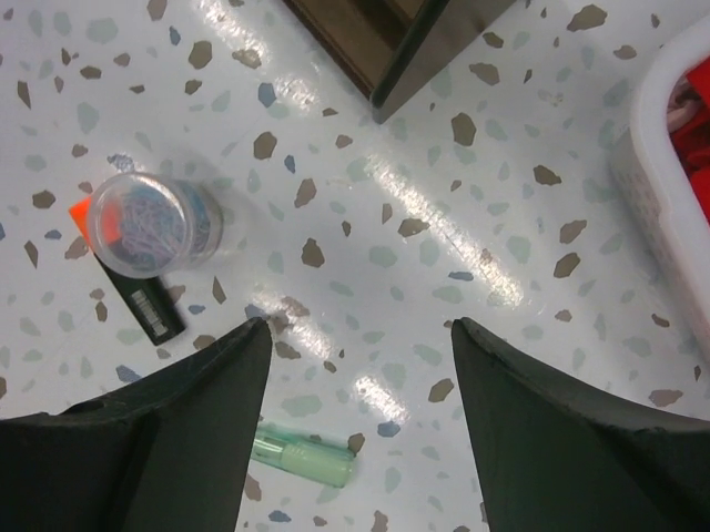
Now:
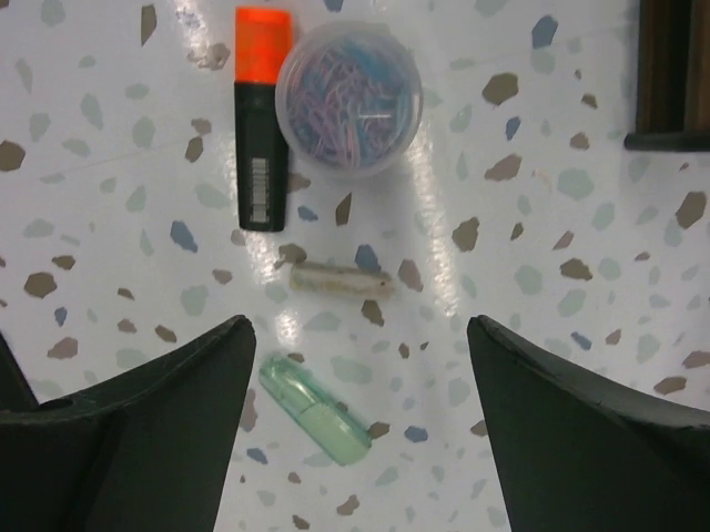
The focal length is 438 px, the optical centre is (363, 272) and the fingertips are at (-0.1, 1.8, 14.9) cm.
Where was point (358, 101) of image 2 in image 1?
[161, 217]
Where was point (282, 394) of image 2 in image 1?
[257, 453]
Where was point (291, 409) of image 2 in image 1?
[271, 462]
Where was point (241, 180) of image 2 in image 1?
[135, 314]
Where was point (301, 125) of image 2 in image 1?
[141, 256]
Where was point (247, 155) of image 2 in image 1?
[128, 295]
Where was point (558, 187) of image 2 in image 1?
[352, 180]
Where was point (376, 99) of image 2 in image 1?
[171, 209]
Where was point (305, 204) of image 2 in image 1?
[191, 303]
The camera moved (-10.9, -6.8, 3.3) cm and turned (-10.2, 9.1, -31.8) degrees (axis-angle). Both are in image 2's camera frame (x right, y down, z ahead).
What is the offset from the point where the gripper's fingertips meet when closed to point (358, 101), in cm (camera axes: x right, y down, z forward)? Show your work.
In image 1: (161, 217)
Lens distortion: small
Without the rotation = (161, 217) rotated by (10.2, -9.1, 31.8) degrees = (150, -6)
Parallax in x = 150 − 358 = -208 px
Pixels from centre = 150 − 363 = -213 px
Depth = (focal length × move right − pixels from centre × move ahead) / parallax = (438 × (-10.9) − (-213) × 3.3) / (-208) = (-4774.2 − (-702.9)) / (-208) = -4071.3 / (-208) = 19.6 cm
Right of the camera = (x − centre x) × depth / focal length = (358 − 363) × 19.6 / 438 = -0.2 cm
Down from the camera = (y − centre y) × depth / focal length = (101 − 272) × 19.6 / 438 = -7.7 cm
From the fingertips = (right, down, depth) − fingertips = (-0.2, -7.7, 19.6) − (-0.1, 1.8, 14.9) = (-0.1, -9.5, 4.7) cm
Between the fingers? no
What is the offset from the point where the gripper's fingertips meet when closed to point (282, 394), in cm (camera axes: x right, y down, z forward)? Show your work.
In image 1: (257, 453)
Lens distortion: small
Without the rotation = (257, 453) rotated by (10.2, -9.1, 31.8) degrees = (127, 277)
Parallax in x = 127 − 282 = -155 px
Pixels from centre = 127 − 363 = -236 px
Depth = (focal length × move right − pixels from centre × move ahead) / parallax = (438 × (-10.9) − (-236) × 3.3) / (-155) = (-4774.2 − (-778.8)) / (-155) = -3995.4 / (-155) = 25.8 cm
Right of the camera = (x − centre x) × depth / focal length = (282 − 363) × 25.8 / 438 = -4.8 cm
Down from the camera = (y − centre y) × depth / focal length = (394 − 272) × 25.8 / 438 = 7.2 cm
From the fingertips = (right, down, depth) − fingertips = (-4.8, 7.2, 25.8) − (-0.1, 1.8, 14.9) = (-4.7, 5.4, 10.9) cm
Between the fingers? no
